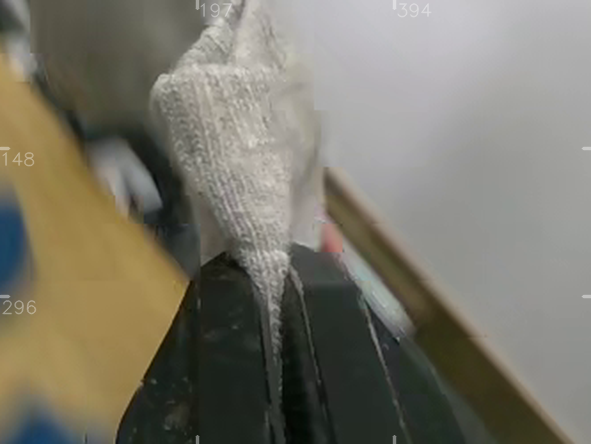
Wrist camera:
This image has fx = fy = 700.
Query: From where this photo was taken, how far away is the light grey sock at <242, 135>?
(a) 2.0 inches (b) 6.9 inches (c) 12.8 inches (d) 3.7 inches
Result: (d)
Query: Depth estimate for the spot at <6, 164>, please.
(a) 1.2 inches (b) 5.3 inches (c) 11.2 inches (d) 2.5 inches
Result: (c)
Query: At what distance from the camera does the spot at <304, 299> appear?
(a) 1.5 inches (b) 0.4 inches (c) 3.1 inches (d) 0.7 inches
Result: (c)
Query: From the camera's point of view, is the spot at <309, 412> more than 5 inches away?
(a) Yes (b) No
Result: (b)
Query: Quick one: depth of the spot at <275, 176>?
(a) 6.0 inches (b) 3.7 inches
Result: (b)
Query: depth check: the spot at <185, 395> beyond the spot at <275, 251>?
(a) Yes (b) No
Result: (b)
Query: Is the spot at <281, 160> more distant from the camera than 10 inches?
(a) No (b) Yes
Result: (a)
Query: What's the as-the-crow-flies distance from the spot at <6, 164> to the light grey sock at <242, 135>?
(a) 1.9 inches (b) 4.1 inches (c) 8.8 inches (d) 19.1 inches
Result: (c)
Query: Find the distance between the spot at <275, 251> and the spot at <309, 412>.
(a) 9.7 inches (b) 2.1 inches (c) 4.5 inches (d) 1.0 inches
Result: (d)
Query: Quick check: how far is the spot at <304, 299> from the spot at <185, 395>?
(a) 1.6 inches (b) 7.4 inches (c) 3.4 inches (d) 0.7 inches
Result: (d)
